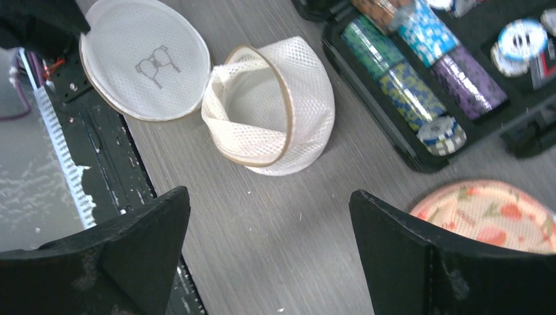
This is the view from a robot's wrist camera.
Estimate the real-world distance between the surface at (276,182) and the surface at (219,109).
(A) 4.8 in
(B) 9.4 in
A
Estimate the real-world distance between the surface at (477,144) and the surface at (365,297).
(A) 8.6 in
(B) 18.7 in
A
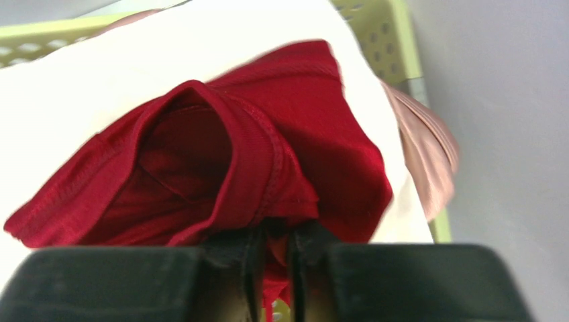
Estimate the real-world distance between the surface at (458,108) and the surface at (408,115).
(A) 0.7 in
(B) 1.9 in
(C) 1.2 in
B
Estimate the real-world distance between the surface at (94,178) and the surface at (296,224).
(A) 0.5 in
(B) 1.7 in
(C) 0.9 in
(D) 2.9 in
D
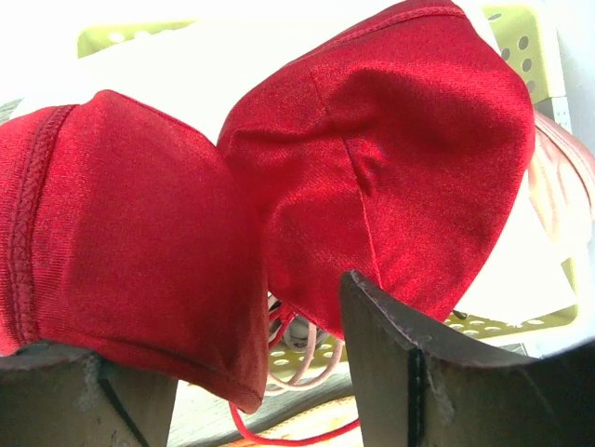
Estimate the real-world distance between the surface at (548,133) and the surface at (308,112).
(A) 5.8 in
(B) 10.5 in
A
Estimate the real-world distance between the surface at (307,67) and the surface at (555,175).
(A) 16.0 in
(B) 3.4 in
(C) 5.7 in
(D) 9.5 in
C
